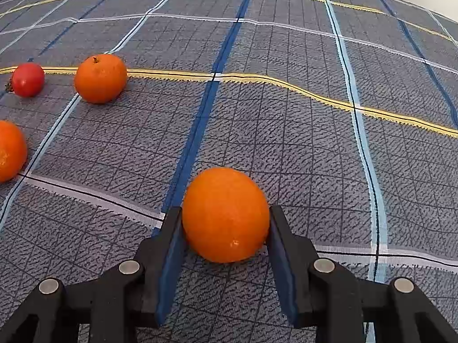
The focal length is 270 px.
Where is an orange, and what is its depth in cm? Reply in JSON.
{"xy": [225, 214], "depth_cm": 9.7}
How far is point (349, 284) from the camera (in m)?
0.07
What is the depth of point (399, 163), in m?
0.15
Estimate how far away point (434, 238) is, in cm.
11.3
